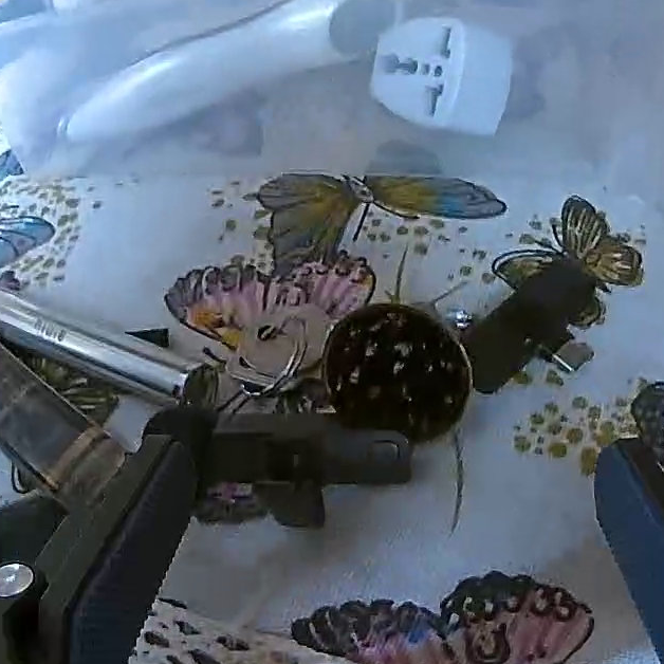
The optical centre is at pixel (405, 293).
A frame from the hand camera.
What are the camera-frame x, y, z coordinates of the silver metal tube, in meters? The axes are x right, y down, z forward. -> (-0.084, 0.015, 0.162)
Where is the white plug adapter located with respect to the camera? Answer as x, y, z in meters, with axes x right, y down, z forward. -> (0.013, -0.061, 0.181)
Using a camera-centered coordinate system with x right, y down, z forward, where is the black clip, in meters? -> (0.036, 0.008, 0.166)
